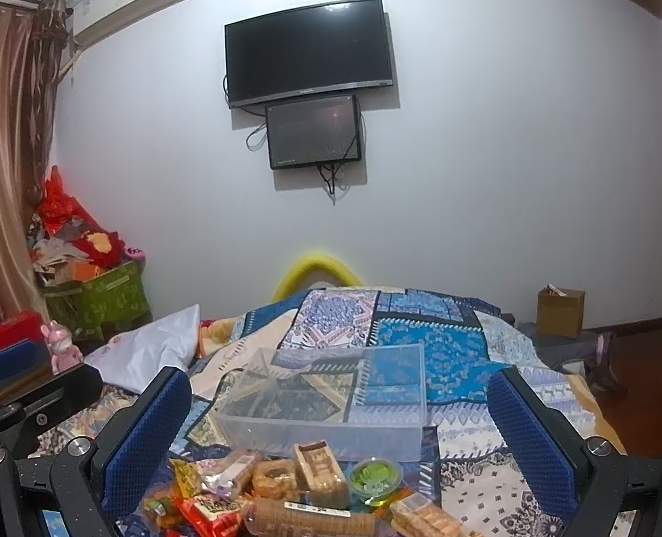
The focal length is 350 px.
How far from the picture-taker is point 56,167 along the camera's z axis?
1683 mm

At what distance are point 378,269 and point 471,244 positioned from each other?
1.433 ft

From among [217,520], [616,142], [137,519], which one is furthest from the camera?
[616,142]

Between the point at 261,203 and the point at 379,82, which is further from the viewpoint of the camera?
the point at 261,203

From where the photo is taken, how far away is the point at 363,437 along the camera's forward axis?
0.36 metres

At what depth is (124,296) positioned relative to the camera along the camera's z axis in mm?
1587

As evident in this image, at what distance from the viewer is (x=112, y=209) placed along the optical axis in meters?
1.70

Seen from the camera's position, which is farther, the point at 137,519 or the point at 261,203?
the point at 261,203

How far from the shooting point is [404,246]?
60.17 inches

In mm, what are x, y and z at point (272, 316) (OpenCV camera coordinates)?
(-148, 120, 875)

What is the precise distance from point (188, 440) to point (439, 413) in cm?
36.3

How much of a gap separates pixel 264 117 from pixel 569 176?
1.43 metres

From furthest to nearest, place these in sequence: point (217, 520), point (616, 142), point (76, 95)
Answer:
point (76, 95), point (616, 142), point (217, 520)

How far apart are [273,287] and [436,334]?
3.710 ft

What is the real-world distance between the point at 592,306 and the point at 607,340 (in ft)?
1.57

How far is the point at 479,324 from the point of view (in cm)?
68.7

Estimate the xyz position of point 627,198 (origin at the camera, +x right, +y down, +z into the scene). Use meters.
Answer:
(1.475, -0.363, 1.271)

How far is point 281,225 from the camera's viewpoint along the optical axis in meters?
1.59

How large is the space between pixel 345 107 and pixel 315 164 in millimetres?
271

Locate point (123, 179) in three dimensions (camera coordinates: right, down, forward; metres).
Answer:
(-1.139, -0.492, 1.645)

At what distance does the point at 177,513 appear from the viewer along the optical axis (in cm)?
27.8

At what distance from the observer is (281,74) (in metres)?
1.33
